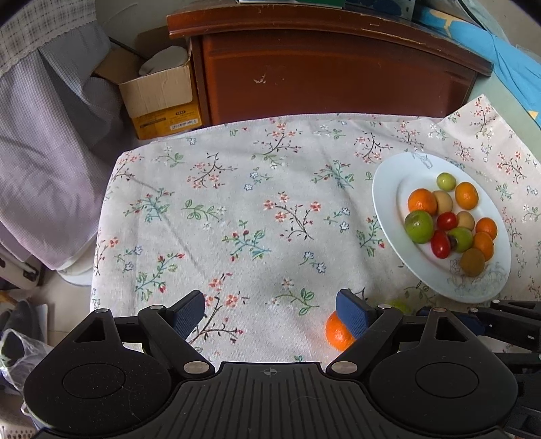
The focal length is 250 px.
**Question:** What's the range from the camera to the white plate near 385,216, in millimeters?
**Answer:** The depth is 224 mm.

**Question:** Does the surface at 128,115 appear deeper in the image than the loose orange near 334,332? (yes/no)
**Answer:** Yes.

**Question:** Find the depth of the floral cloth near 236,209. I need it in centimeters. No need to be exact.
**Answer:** It's 24 cm away.

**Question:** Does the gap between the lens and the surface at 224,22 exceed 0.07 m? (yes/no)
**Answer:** Yes.

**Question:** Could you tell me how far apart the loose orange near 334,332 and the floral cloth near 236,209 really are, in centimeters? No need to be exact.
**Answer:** Around 14 cm, point to point.

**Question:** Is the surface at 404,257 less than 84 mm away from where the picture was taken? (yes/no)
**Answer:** No.

